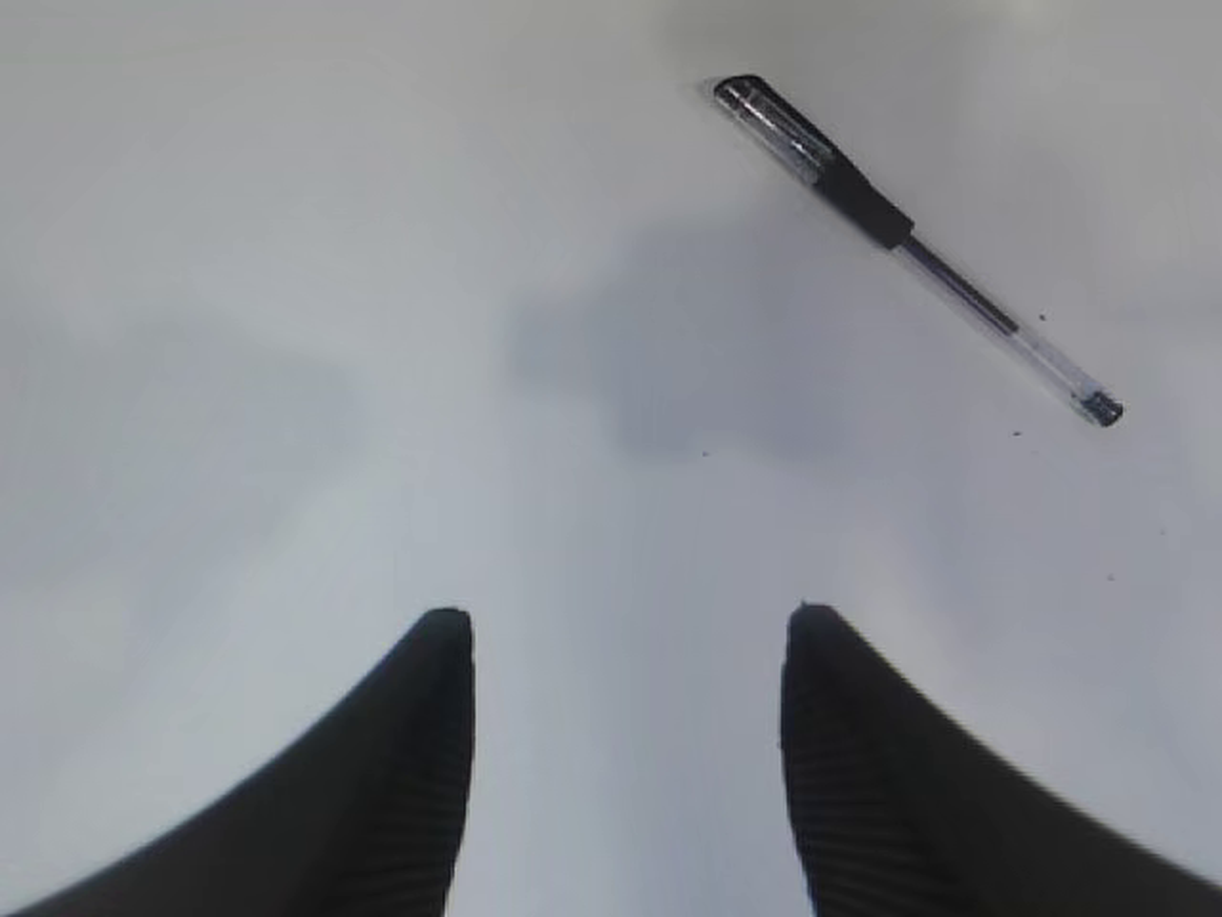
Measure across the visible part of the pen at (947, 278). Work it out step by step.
True size ≈ 15.2 cm
Endpoints: (726, 79), (1109, 425)
Apparent size = √((1109 - 726)² + (425 - 79)²) = 516 px
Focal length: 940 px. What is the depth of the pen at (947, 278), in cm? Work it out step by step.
Depth = focal length × true size / apparent size = 940 × 15.2 / 516 = 27.7 cm
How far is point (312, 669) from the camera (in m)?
0.25
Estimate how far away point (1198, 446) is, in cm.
28.7
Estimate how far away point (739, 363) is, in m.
0.27
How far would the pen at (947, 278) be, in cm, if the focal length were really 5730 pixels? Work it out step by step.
Depth = focal length × true size / apparent size = 5730 × 15.2 / 516 = 168.8 cm
